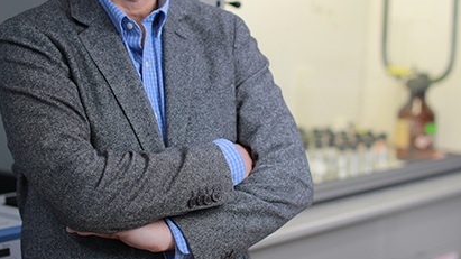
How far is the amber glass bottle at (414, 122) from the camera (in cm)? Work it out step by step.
Endpoints: (415, 73), (414, 160)
Real span ~ 33.7 cm
Span in the image = sqrt((415 - 414)**2 + (160 - 73)**2) = 87 px
Focal length ~ 720 px
Depth = focal length * real span / span in the image = 720 * 33.7 / 87 = 278.9 cm
